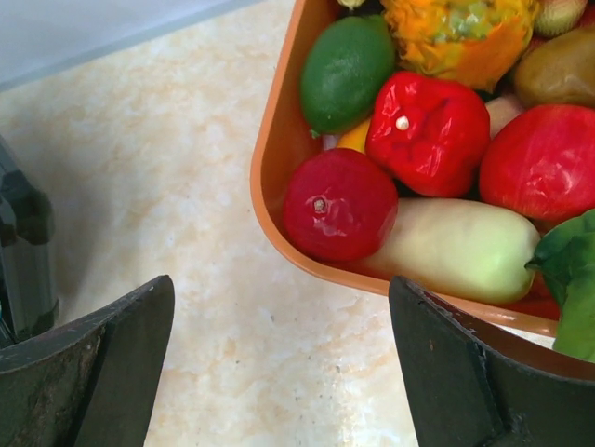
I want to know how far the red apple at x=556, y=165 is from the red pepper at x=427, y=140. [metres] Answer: 0.070 metres.
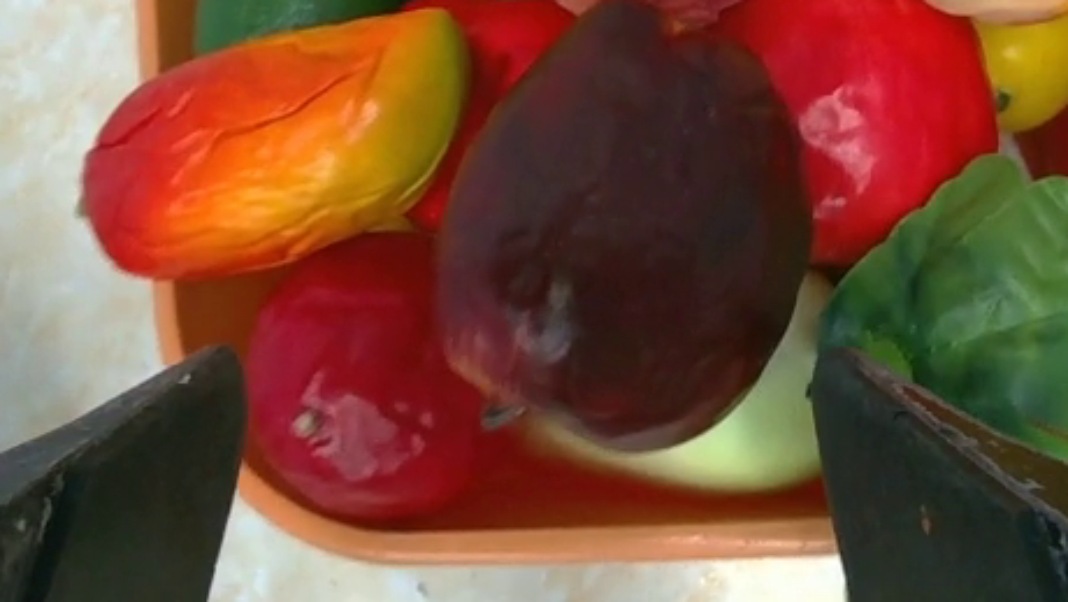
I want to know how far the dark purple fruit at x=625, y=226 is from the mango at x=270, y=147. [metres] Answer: 0.093 metres.
